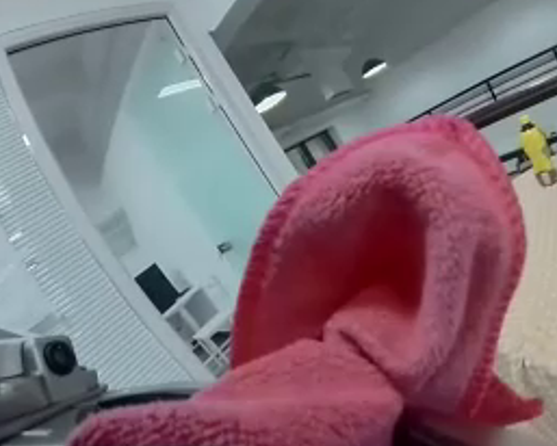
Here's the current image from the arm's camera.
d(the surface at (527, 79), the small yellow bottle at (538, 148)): 7.12m.
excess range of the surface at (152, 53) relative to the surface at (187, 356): 0.72m.
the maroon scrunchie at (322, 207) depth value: Not in frame.
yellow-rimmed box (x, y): Yellow-rimmed box not visible.
